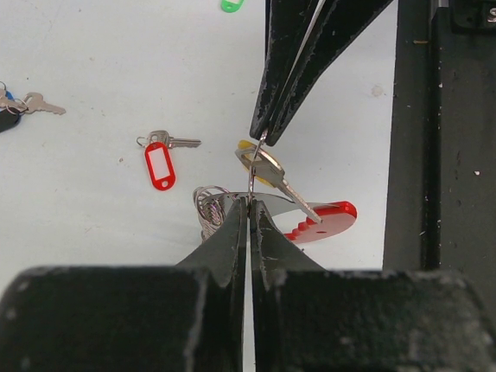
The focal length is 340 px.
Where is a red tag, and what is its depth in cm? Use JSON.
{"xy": [158, 159], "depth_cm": 31.7}
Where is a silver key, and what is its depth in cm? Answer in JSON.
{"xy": [35, 103], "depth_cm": 35.8}
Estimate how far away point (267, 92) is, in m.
0.121
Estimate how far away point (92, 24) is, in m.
0.393
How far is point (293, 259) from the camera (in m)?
0.085
